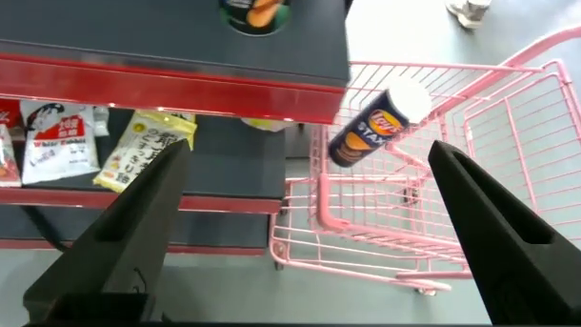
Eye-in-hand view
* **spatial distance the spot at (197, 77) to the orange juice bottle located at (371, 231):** Not visible.
